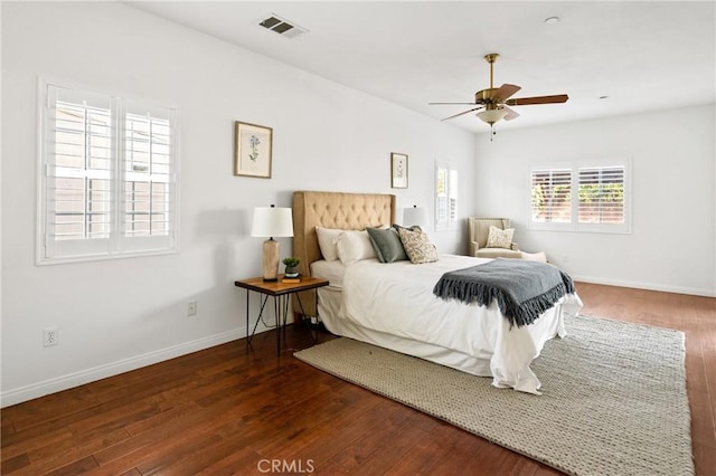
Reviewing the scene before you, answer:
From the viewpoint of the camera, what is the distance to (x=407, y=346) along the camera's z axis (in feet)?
10.9

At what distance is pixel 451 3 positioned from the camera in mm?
2840

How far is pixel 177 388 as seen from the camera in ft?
8.93

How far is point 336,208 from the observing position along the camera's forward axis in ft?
14.8

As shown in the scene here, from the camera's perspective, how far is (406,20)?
10.2ft

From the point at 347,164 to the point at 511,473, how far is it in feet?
12.0

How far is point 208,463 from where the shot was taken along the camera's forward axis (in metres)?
1.92

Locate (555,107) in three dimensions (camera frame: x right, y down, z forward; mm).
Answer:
(2809, -1854, 5684)

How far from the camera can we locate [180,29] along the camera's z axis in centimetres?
322

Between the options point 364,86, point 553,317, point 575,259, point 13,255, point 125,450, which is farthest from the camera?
point 575,259

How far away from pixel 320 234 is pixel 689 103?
17.7ft

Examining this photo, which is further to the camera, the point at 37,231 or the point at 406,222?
the point at 406,222

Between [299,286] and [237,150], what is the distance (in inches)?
53.8

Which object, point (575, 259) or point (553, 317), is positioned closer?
point (553, 317)

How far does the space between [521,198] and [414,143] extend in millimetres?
2558

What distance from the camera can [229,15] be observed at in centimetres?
305

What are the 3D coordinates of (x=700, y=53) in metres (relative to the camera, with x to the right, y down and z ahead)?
(3.16, -1.71, 3.68)

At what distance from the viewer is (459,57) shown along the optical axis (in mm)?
3807

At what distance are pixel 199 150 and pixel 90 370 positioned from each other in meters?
1.85

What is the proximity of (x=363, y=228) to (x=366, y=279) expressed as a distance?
1.38 meters

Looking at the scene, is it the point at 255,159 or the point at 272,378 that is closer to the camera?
the point at 272,378

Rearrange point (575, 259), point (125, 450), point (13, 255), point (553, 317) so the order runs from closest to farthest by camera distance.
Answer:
point (125, 450) → point (13, 255) → point (553, 317) → point (575, 259)

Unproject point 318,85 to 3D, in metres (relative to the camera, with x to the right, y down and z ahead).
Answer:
(-0.44, -1.68, 4.39)
